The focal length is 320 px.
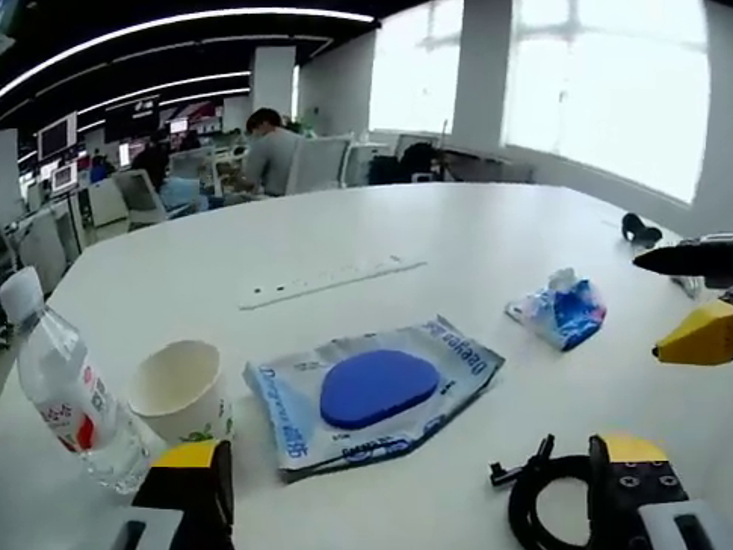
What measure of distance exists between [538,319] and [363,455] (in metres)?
0.263

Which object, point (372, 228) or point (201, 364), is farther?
point (372, 228)

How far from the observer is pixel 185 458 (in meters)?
0.080

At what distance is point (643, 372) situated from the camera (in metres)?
0.266

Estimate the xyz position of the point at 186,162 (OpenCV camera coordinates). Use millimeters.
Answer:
(-1652, -1054, 2465)

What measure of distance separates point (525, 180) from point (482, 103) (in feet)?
3.001

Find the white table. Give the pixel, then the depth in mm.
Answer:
[490,253], 568 mm

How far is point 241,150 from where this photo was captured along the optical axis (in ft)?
9.034

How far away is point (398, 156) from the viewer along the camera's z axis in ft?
9.177

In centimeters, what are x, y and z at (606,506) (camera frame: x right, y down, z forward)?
(6.2, 6.0, 4.9)

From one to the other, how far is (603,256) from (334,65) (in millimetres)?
5685

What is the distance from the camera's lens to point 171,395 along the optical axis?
0.193m

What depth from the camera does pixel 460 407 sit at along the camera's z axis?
0.248 m

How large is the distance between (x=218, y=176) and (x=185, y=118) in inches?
138.74

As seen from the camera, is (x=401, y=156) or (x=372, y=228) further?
(x=401, y=156)

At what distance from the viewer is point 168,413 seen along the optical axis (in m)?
0.148

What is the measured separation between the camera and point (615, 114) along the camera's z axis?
1556 mm
